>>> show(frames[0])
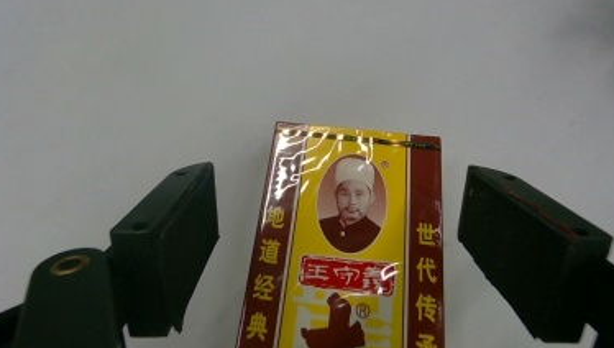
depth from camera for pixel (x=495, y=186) Pixel (x=495, y=186) sits about 9.0 cm away.
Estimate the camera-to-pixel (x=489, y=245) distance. I'd estimate 9.3 cm.
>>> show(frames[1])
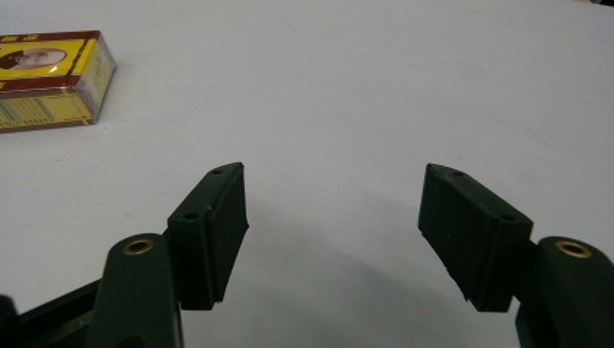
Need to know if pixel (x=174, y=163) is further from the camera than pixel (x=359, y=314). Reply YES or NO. YES
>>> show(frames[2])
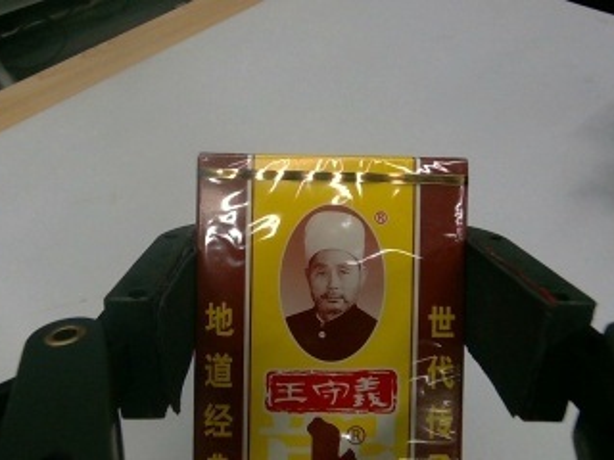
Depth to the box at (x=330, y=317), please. Looks like 9.2 cm.
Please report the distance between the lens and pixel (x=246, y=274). I'd estimate 9.1 cm.
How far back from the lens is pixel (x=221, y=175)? It's roughly 9.2 cm from the lens.
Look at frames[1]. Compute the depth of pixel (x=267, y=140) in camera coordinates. Looks like 18.8 cm.
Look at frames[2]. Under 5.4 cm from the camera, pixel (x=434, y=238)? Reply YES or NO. NO
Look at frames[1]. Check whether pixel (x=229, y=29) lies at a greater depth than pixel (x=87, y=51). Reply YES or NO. YES
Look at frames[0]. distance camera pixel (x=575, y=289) It's about 7.2 cm away.
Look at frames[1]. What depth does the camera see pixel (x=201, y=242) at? It's 6.8 cm away.
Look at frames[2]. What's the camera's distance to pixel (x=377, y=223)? Approximately 9.3 cm.
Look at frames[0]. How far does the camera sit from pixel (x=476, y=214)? Looks like 9.9 cm.
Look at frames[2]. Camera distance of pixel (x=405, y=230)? Roughly 9.3 cm from the viewpoint.
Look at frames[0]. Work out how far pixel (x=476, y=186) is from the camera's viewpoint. I'd say 9.8 cm.
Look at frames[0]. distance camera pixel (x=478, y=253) 9.9 cm, roughly.
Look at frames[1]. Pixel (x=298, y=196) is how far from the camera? Roughly 16.3 cm.
